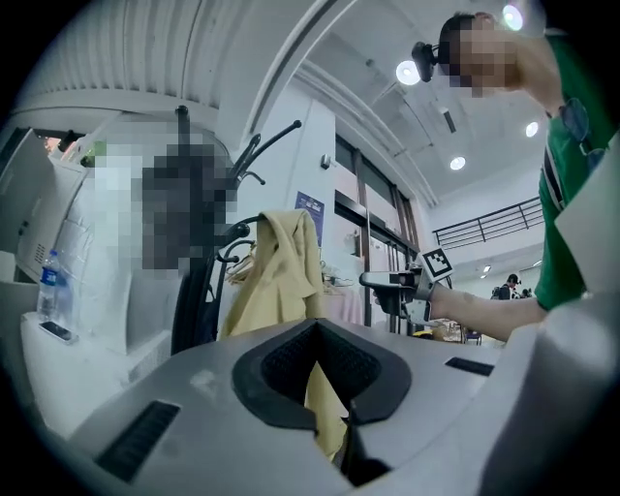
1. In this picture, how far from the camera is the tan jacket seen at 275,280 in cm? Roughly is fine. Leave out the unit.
29
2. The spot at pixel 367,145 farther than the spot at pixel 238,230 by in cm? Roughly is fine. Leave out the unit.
264
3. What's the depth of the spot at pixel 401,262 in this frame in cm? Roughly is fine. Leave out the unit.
283
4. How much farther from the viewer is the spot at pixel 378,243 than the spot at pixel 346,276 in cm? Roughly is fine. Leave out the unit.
134
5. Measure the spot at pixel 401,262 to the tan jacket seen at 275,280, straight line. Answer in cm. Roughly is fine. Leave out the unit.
323
